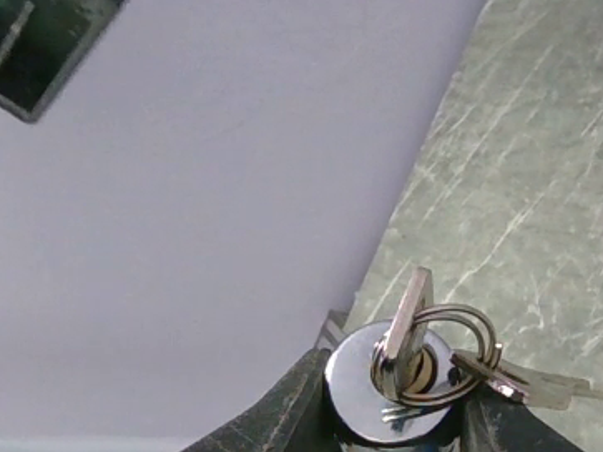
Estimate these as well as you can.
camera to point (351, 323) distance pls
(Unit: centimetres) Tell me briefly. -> Relative to the camera, point (351, 323) sits at a depth of 71.6 cm.
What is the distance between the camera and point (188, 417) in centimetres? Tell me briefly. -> The range from the camera to point (188, 417) is 74.1 cm.
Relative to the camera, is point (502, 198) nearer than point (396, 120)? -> Yes.
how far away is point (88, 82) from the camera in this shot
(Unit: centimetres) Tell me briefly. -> Relative to the camera, point (88, 82) sits at a depth of 62.8 cm.
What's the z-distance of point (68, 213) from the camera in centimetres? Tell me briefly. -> In camera coordinates, point (68, 213) has a depth of 65.3 cm.
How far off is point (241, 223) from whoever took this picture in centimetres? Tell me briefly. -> The z-distance from the camera to point (241, 223) is 69.9 cm.
